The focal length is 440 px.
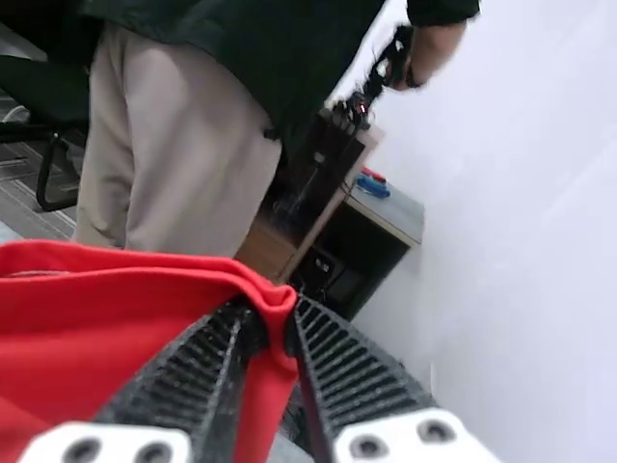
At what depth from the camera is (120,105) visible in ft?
1.859

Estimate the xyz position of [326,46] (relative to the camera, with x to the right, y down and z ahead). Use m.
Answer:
(0.027, -0.213, 0.523)

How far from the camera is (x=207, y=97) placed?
0.509 meters

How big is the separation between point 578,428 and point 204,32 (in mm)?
842

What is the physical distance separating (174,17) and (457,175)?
1.232 m

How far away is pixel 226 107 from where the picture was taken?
1.703 ft

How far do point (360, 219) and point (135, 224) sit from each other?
73.1cm

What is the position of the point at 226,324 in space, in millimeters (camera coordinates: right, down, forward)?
(-20, 26, 116)

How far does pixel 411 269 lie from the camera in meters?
1.568

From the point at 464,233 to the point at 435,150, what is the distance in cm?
31.2

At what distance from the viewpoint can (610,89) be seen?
127.9 cm

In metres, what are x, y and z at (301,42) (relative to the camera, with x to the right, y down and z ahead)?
(-0.002, -0.210, 0.504)

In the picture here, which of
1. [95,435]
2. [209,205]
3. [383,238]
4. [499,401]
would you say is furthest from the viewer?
[383,238]

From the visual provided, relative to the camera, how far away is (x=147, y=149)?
21.05 inches

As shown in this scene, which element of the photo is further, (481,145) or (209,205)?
(481,145)

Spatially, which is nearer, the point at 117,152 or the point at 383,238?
the point at 117,152

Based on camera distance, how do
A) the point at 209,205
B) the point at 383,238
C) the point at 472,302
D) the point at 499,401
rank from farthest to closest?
the point at 472,302, the point at 383,238, the point at 499,401, the point at 209,205

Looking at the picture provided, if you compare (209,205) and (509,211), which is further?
(509,211)

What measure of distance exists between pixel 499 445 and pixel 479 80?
1129mm

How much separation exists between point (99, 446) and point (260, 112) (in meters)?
0.502

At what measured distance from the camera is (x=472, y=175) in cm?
148.1

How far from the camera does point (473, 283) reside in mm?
1431

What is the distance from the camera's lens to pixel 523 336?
3.459 feet
